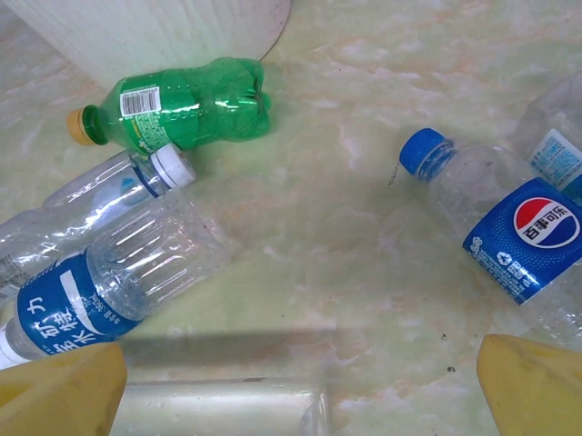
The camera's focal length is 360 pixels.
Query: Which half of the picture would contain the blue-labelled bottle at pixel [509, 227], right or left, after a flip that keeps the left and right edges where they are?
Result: right
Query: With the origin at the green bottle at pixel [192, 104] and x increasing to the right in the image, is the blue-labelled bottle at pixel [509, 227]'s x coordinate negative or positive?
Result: positive
